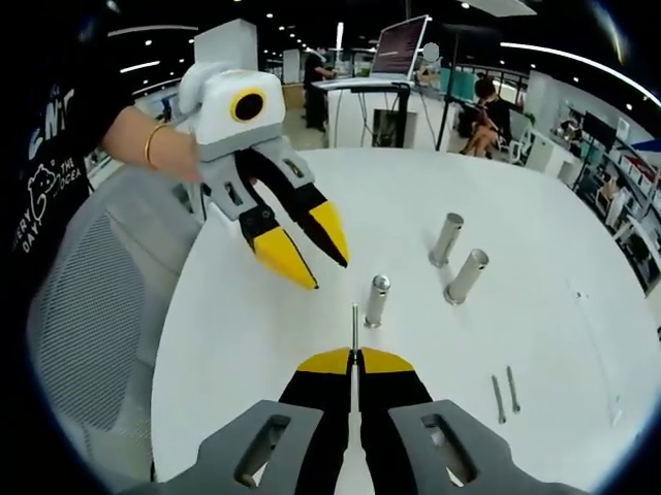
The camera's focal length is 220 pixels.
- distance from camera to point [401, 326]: 18.9 cm
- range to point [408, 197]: 33.7 cm
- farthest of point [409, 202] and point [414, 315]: Point [409, 202]
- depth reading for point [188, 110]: 10.8 cm
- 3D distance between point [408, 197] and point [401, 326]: 22.2 cm
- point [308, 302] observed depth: 20.8 cm
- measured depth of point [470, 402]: 13.2 cm
